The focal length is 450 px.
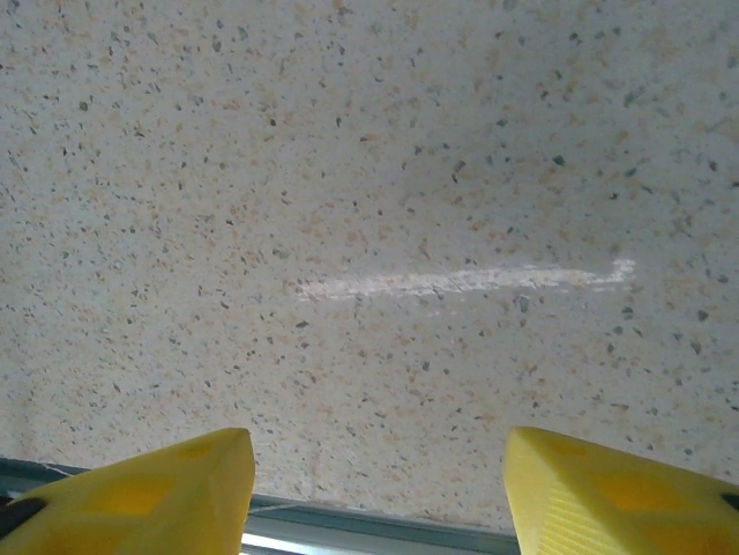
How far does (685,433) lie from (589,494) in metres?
0.101

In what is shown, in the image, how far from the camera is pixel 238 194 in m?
0.155

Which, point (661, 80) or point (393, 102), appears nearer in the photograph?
point (661, 80)

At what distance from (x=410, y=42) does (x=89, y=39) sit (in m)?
0.110

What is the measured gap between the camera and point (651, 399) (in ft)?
0.451

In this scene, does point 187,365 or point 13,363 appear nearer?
point 187,365

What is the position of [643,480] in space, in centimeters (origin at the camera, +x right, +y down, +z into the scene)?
(4.2, 3.1, 7.0)

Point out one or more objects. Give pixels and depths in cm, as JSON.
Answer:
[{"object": "metal rail", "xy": [370, 526], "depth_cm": 21.9}]

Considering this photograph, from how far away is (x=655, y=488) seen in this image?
6.8cm

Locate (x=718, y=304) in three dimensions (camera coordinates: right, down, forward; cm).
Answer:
(9.3, 0.6, 12.0)

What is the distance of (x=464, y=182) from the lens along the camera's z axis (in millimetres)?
129

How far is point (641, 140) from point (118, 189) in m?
0.175

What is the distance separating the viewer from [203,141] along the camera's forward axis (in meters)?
0.151

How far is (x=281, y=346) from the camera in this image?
17.9 centimetres

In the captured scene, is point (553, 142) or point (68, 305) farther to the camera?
point (68, 305)

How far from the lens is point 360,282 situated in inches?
6.07

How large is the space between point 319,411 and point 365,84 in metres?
0.126

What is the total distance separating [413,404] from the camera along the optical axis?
0.169m
